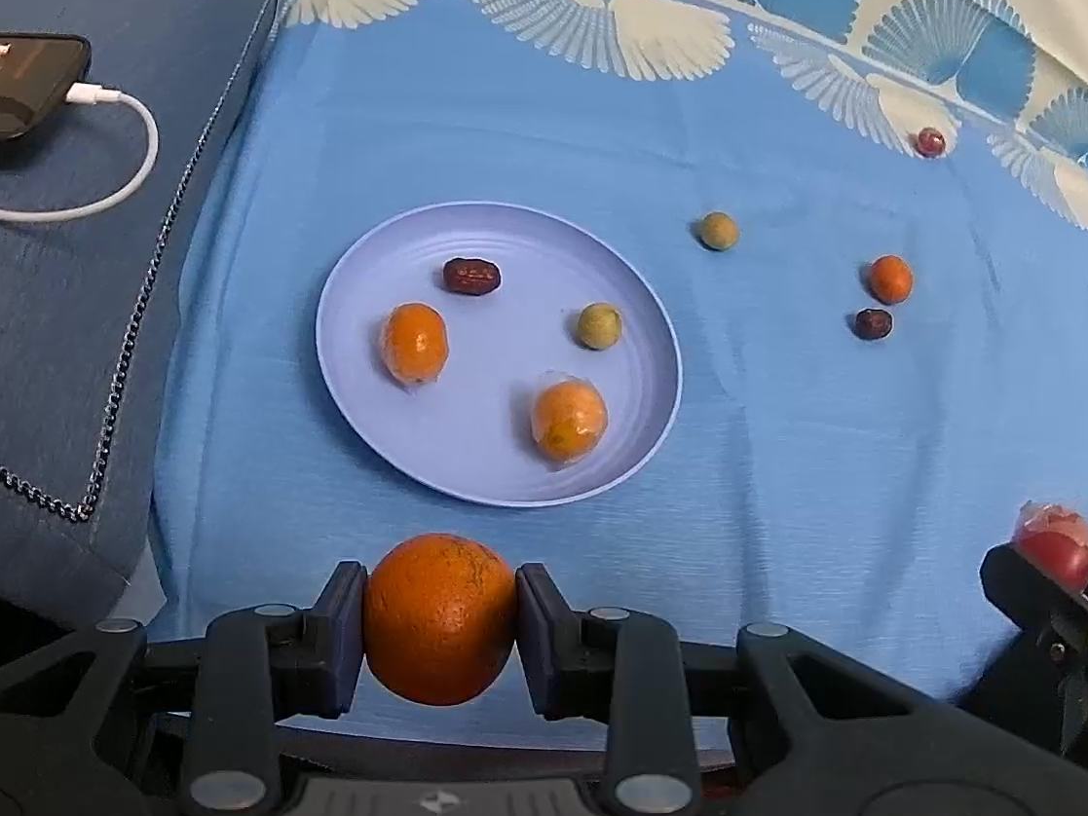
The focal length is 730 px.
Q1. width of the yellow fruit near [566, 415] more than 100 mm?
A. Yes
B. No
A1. B. No

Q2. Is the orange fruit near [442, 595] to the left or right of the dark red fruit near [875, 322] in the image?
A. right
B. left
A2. B. left

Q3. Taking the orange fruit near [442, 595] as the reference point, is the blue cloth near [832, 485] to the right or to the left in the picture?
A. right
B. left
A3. A. right

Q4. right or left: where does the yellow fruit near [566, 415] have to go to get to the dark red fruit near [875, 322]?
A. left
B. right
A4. B. right

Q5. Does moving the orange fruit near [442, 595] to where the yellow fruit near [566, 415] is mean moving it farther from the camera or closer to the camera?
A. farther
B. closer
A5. A. farther

